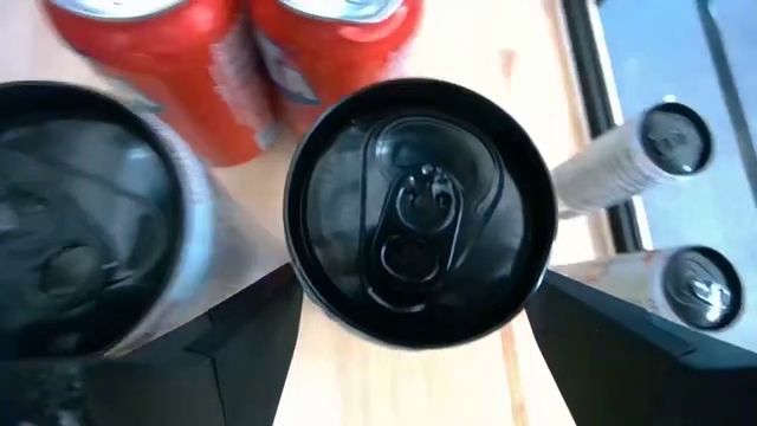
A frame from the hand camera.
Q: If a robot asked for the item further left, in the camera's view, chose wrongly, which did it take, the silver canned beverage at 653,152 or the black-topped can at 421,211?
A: The silver canned beverage.
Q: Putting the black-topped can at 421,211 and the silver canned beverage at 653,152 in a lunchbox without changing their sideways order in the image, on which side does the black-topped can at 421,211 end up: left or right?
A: Left.
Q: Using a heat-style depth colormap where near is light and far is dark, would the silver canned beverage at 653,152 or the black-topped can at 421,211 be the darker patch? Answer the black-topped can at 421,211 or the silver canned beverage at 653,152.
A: The silver canned beverage.
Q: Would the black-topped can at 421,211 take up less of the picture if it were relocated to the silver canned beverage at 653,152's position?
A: Yes.
